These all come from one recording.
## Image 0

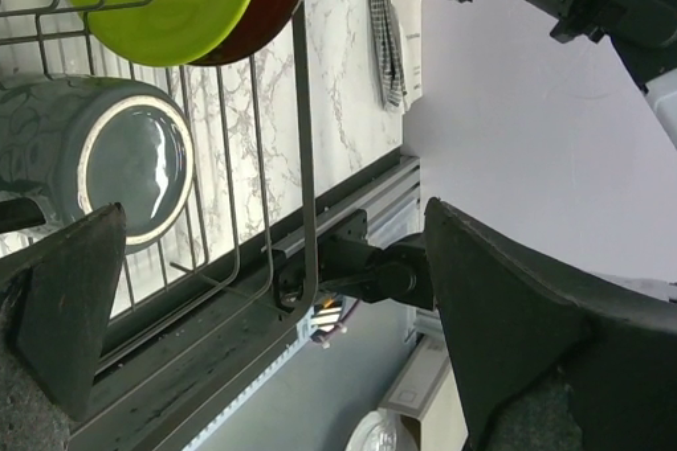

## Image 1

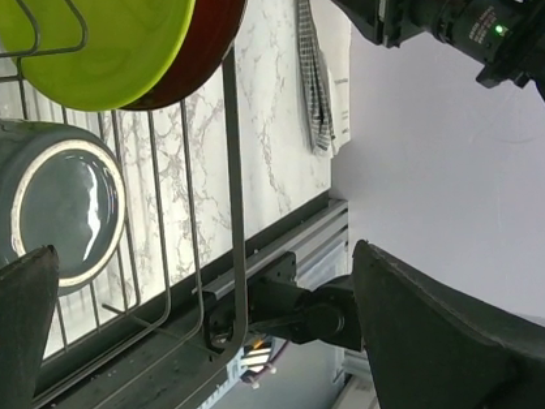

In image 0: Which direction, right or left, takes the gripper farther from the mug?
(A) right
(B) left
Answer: (A)
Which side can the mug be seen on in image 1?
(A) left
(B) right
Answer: (A)
